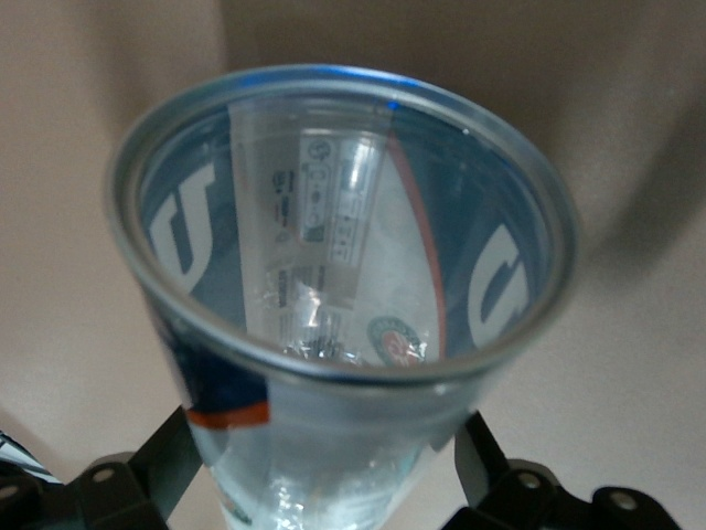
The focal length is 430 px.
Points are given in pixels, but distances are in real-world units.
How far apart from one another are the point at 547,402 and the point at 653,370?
0.143 ft

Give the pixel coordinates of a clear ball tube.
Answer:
(341, 287)

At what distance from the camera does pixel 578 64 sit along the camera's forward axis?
0.09 metres

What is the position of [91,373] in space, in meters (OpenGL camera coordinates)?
(-0.157, -0.061, -0.250)

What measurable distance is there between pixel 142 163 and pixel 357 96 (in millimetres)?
55

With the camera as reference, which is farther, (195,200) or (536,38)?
(195,200)

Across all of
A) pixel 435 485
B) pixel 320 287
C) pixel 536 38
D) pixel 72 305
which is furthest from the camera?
pixel 435 485

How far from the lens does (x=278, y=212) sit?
0.420 feet

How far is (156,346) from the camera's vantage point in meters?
0.21

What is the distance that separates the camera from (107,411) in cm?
29.2

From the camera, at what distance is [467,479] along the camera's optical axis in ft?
0.44

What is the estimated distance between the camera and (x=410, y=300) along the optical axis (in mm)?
144

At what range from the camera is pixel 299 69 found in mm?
100

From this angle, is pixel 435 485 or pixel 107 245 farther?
pixel 435 485

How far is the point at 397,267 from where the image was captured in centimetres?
13.7

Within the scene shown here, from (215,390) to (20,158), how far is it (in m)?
0.10

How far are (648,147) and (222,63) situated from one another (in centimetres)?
10.3

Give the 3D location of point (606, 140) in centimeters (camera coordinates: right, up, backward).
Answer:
(5.8, 3.0, -9.8)
